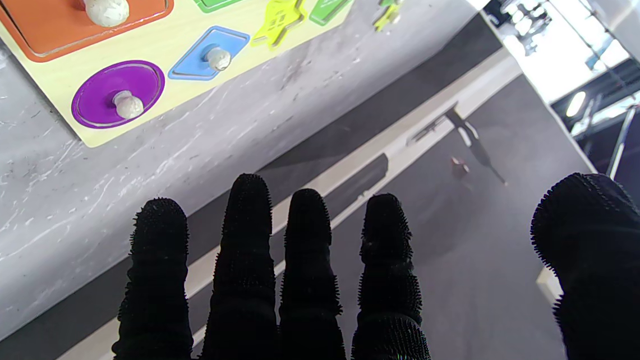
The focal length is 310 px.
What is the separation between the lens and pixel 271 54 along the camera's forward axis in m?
0.236

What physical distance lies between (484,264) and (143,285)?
0.781 meters

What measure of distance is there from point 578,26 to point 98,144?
425.2 centimetres

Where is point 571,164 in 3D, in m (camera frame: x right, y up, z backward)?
(0.778, 0.049, -0.981)

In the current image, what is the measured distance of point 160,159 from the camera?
0.260 meters

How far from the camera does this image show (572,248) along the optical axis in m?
0.064

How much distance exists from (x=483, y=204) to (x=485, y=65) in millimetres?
448

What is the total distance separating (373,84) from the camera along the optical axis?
2.124 feet

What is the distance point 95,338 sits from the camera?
0.372 meters

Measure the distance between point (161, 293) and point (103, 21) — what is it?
9.8 cm

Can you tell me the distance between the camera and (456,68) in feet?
2.899

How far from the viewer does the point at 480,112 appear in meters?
0.872

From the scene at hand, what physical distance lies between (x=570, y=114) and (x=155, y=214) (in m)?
4.684

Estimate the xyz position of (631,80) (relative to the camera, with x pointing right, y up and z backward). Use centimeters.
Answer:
(305.1, 97.5, -312.0)

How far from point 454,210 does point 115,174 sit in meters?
0.691

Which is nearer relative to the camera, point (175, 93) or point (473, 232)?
point (175, 93)

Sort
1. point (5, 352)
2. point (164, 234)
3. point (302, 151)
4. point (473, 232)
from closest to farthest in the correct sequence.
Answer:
1. point (164, 234)
2. point (5, 352)
3. point (302, 151)
4. point (473, 232)

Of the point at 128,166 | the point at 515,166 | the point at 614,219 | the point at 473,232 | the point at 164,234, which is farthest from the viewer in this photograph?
the point at 515,166

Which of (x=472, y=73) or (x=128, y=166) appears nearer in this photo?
(x=128, y=166)

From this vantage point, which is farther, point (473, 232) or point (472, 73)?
point (472, 73)

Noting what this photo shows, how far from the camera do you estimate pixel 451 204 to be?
730 millimetres

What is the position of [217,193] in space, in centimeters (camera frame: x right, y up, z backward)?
(-16.7, -2.2, -48.9)

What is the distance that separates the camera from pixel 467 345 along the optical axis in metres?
0.632
